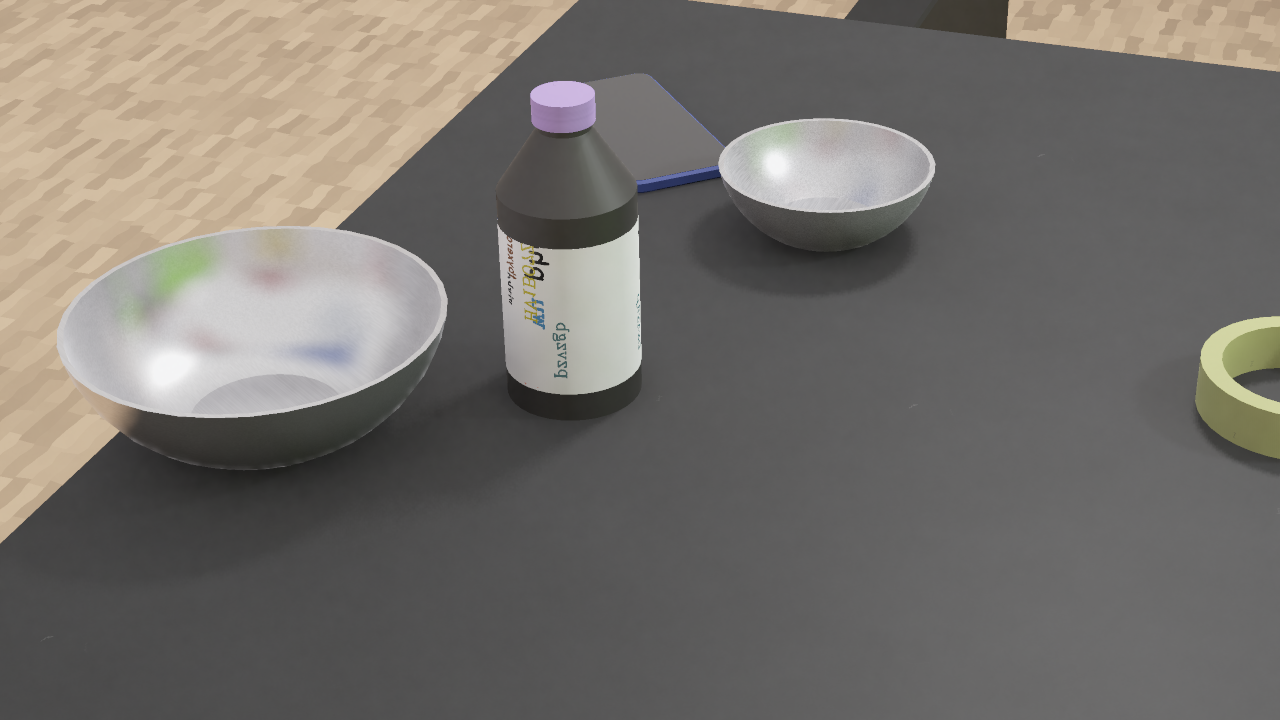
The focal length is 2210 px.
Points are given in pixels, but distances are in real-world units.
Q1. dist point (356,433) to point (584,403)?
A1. 118 millimetres

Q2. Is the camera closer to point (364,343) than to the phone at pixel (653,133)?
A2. Yep

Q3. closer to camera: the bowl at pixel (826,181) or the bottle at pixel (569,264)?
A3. The bottle

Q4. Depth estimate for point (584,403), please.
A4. 1070 millimetres

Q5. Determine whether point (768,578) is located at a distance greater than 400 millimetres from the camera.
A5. Yep

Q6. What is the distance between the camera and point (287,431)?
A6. 983 millimetres

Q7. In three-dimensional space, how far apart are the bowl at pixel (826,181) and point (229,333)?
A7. 360 millimetres

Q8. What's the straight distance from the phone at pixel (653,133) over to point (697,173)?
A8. 59 millimetres

